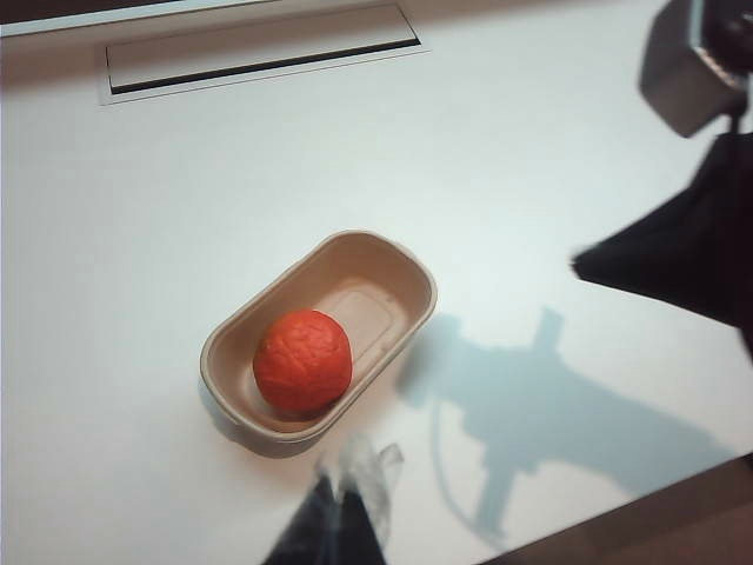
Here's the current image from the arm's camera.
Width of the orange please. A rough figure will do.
7 cm.

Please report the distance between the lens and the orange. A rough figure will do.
36 cm.

